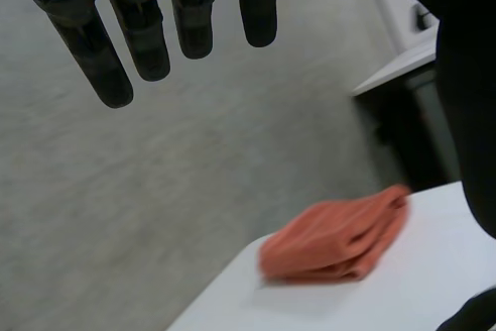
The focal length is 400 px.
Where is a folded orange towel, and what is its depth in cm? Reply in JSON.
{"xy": [336, 242], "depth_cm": 52.2}
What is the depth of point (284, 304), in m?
0.579
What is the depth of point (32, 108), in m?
0.633
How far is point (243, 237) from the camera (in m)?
0.943
